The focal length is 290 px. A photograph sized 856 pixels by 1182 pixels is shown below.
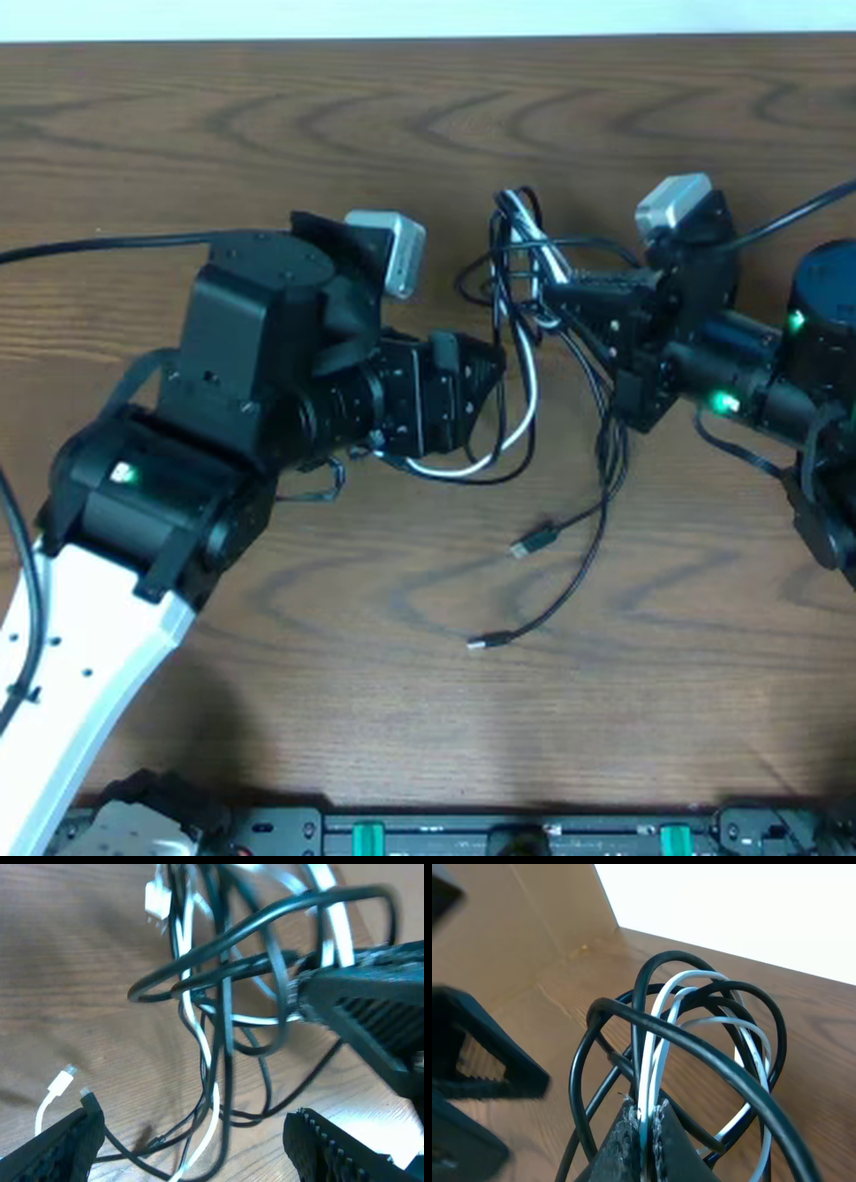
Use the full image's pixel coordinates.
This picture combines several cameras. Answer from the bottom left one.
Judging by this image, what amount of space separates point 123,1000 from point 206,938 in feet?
0.634

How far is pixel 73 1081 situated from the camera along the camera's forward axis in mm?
317

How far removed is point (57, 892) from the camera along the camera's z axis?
0.369 m

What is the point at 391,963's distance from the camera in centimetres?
11.5

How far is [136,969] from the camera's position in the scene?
1.314 feet

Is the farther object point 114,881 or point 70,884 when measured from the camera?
point 114,881

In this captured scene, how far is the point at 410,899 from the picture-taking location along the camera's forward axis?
739 mm

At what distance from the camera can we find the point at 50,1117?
0.967 feet

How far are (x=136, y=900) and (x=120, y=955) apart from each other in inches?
4.06

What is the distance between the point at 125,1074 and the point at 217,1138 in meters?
0.156

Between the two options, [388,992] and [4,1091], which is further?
[4,1091]

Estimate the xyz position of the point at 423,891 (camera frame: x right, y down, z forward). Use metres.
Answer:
(0.510, -0.319, 0.715)

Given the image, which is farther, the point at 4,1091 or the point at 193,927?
the point at 193,927

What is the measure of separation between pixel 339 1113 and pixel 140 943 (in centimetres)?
46.3

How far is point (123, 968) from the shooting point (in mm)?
391

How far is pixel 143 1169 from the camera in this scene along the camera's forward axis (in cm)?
33.1

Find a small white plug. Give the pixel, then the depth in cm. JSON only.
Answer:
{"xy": [64, 1079], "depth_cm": 31.2}

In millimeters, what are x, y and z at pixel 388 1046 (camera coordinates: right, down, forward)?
(74, 10, 124)
